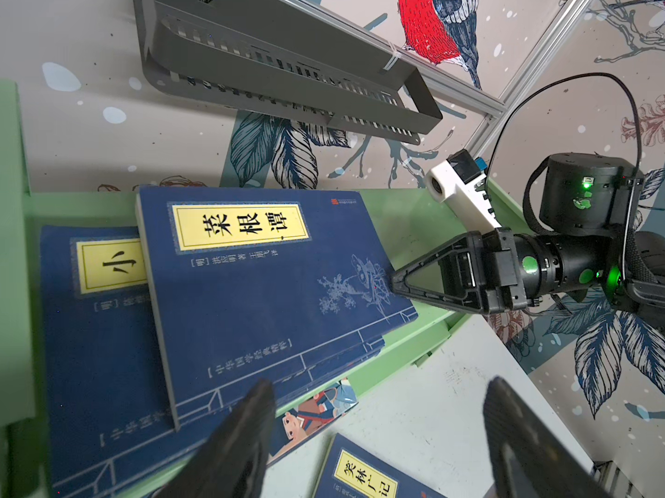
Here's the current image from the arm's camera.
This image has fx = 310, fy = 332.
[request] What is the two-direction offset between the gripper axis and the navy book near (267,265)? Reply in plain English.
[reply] It's 0.076 m left and 0.042 m down in the gripper's frame.
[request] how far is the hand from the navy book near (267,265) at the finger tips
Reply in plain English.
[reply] approx 0.151 m
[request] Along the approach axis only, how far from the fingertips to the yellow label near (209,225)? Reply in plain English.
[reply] Around 0.127 m to go.
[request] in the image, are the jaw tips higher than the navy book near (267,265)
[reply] No.
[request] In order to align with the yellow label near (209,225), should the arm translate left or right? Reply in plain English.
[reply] That's left.
